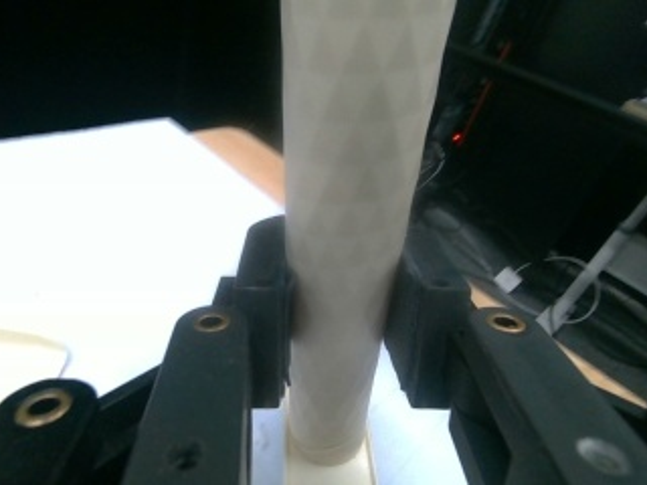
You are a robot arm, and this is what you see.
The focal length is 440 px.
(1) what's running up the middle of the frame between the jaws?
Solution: A pale tapered cylinder with a triangle pattern
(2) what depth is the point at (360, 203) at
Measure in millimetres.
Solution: 73
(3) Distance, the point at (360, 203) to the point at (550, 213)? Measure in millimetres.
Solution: 1653
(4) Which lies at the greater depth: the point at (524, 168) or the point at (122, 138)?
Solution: point at (524, 168)
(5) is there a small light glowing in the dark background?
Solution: Yes, one is lit.
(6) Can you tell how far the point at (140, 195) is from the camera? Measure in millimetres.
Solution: 349
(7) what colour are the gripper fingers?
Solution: The gripper fingers are black.
